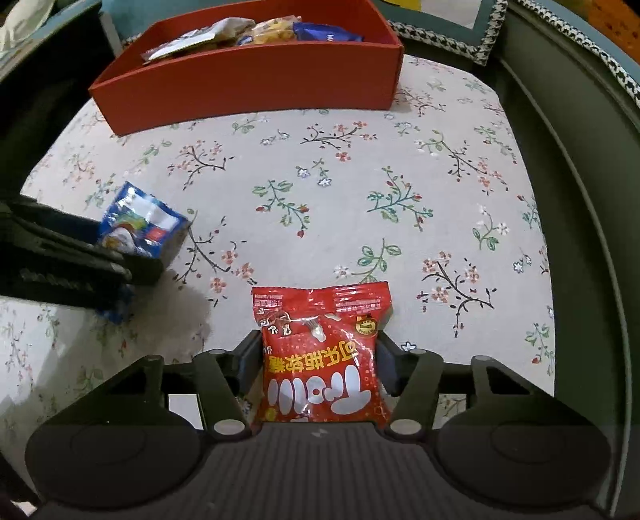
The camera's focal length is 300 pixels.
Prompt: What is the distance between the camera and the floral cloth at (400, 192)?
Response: 0.207 meters

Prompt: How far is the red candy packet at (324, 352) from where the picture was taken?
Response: 0.131 meters

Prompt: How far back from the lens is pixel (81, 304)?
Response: 0.095 meters

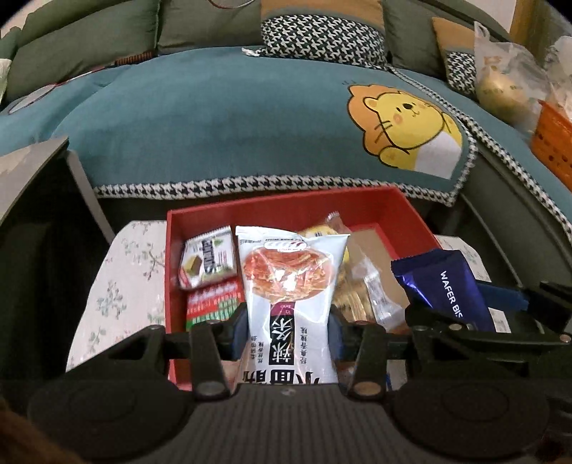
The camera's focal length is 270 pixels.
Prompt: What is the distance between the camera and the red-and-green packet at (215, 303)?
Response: 0.230 meters

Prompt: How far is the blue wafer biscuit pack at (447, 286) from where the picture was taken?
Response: 0.154 meters

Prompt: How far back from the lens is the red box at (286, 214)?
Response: 0.308 meters

